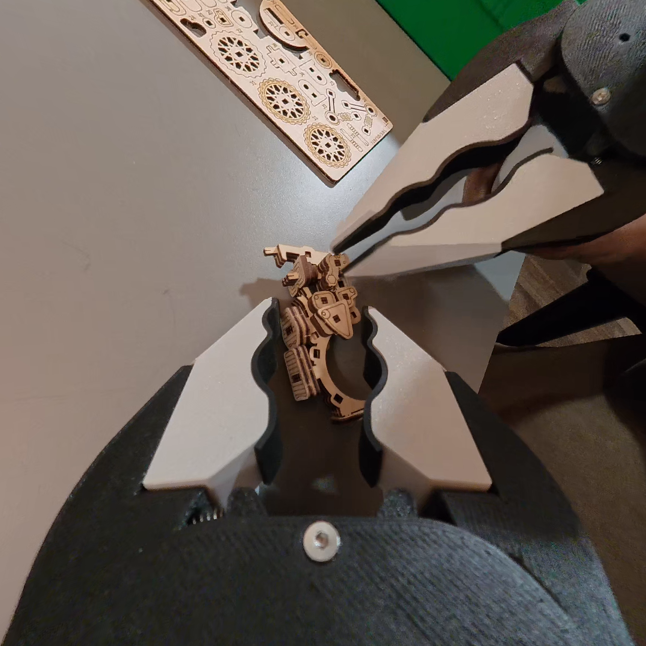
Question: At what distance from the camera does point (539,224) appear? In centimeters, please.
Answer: approx. 11.8 centimeters

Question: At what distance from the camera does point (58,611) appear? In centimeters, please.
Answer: approx. 4.4 centimeters

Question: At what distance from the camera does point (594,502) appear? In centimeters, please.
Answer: approx. 16.4 centimeters

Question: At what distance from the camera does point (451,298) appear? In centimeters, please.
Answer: approx. 21.5 centimeters

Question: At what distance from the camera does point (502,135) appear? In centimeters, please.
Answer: approx. 12.4 centimeters

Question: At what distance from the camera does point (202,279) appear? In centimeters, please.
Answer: approx. 14.3 centimeters

